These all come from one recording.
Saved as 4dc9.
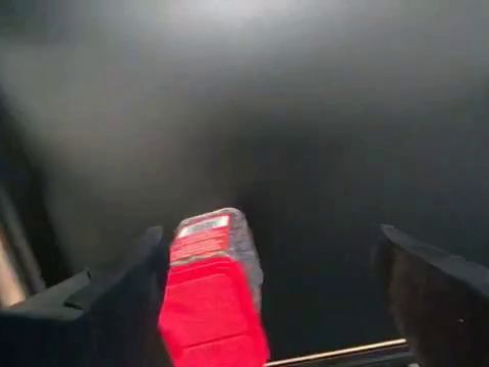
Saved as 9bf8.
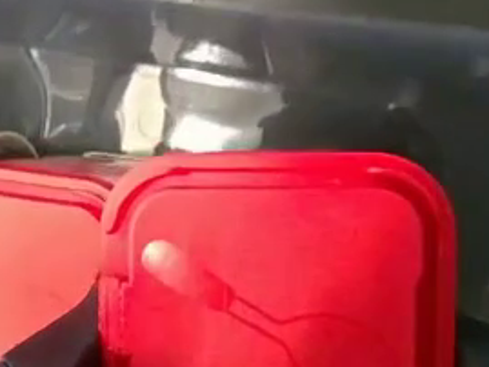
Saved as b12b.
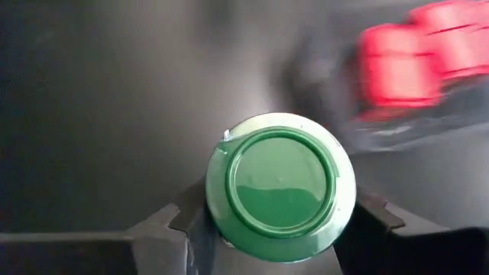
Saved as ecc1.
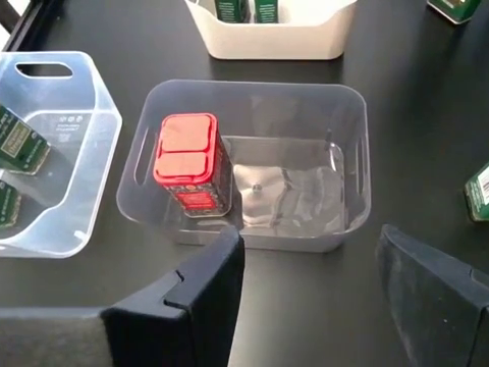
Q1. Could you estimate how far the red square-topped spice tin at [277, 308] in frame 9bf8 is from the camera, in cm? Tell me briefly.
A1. Estimated at 7.6 cm.

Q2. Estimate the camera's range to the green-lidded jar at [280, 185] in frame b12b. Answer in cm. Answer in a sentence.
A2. The green-lidded jar at [280, 185] in frame b12b sits about 7.2 cm away.

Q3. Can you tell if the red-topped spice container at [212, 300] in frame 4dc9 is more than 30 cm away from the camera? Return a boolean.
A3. False

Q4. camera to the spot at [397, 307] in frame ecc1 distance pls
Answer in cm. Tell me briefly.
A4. 8.5 cm, roughly.

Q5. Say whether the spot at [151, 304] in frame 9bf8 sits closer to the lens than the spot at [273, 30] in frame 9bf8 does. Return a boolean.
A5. True

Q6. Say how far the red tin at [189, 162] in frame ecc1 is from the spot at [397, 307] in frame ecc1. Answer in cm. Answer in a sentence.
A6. The distance is about 20.7 cm.

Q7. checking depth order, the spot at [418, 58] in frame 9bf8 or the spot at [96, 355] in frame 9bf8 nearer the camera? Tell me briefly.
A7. The spot at [96, 355] in frame 9bf8, I think.

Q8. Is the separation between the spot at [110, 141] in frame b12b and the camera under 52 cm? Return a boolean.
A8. True

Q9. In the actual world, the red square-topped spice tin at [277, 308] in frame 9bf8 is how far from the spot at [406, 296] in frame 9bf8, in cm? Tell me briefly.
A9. Roughly 1.6 cm.

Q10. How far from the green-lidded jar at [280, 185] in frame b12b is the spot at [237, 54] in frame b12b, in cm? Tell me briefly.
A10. About 21.2 cm, straight-line.

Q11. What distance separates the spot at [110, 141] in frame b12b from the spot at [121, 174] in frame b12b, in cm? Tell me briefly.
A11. roughly 3.2 cm

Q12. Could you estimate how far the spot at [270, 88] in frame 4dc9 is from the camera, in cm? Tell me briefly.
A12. Estimated at 21.6 cm.

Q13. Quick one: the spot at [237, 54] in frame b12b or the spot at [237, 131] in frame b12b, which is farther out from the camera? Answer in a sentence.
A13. The spot at [237, 54] in frame b12b is further away.

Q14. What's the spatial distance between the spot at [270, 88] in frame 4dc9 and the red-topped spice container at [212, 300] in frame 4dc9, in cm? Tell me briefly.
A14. Somewhere around 13.5 cm.

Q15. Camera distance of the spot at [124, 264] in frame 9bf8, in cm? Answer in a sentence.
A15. The camera is 7.7 cm from the spot at [124, 264] in frame 9bf8.

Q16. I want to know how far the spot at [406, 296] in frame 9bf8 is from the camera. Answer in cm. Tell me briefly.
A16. About 7.6 cm.

